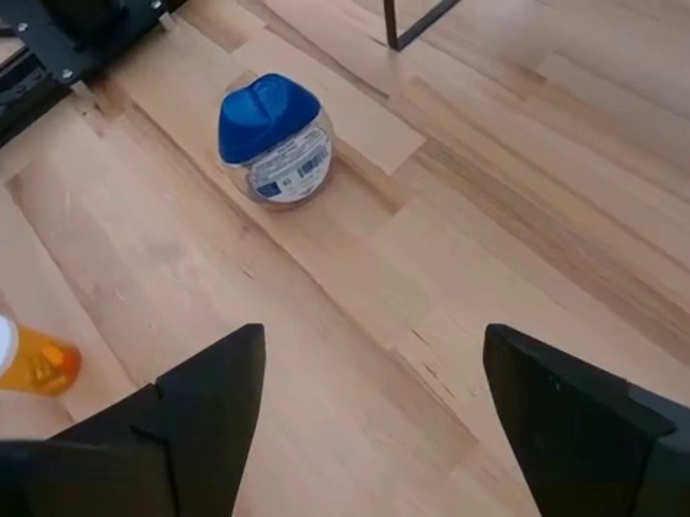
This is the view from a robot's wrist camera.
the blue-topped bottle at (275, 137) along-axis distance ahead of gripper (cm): 19.2
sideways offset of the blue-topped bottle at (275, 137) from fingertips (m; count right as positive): -0.046
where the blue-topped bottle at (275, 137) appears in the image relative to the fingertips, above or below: above
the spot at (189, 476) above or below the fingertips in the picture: below
